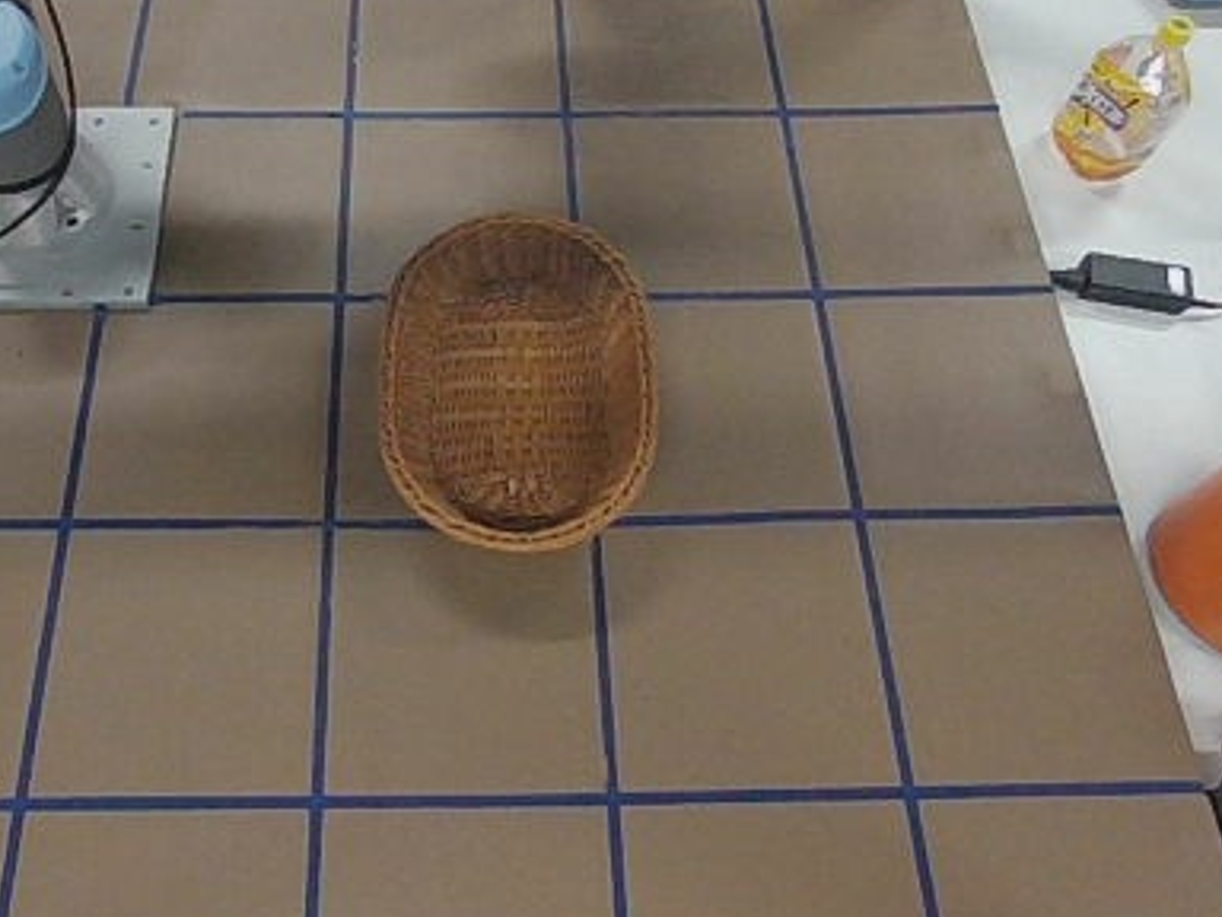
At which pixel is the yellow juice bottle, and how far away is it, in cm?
(1134, 90), 124.8 cm
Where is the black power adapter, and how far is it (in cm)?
(1150, 284), 125.4 cm
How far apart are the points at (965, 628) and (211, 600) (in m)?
0.65
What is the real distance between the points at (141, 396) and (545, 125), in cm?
52.1
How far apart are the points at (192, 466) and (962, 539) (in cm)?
70.0
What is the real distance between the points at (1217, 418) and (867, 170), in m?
0.43
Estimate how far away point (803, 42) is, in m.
1.35
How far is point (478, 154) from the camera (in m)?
1.27
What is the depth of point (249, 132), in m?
1.29
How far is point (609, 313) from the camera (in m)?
1.12
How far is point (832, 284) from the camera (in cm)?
118.4
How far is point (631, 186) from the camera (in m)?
1.25
